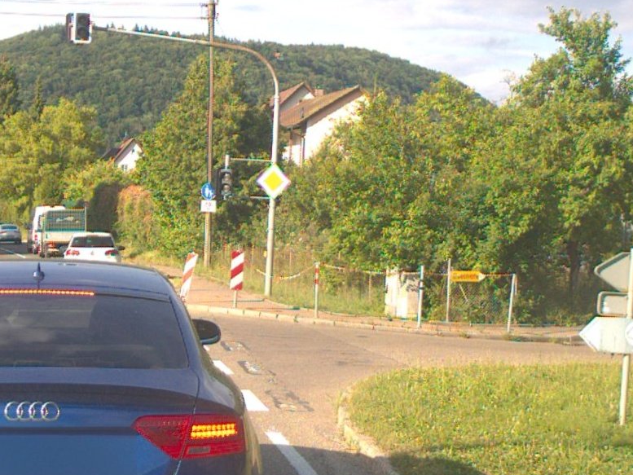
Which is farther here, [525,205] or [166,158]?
[166,158]

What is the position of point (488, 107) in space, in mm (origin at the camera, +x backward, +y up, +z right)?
(-29157, 2686, 3694)

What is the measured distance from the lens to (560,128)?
28.2 m

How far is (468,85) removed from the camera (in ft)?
97.5

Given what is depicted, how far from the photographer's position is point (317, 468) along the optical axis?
29.1ft

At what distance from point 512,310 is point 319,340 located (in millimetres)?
7930

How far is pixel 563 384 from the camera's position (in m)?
14.7

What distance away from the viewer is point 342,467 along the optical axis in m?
9.02

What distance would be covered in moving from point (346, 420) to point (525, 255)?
58.0ft

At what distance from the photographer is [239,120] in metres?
53.4

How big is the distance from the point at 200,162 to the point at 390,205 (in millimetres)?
25218

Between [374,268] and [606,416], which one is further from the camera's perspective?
[374,268]

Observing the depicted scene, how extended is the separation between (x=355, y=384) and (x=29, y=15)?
37.3 metres

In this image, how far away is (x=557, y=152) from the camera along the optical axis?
1202 inches

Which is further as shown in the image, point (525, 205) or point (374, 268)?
point (374, 268)

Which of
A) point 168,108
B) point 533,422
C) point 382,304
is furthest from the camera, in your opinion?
point 168,108

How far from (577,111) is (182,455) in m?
25.4

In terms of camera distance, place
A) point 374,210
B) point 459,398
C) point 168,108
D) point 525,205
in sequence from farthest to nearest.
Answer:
point 168,108 > point 374,210 > point 525,205 > point 459,398

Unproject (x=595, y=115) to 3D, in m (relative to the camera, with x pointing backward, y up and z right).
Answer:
(-29.04, 2.49, 5.92)

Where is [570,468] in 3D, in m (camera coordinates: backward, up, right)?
(-8.80, -1.43, 1.63)

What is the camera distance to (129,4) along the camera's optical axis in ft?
162

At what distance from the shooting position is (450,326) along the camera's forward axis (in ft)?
87.1

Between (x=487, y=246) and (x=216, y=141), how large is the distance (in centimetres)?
2723
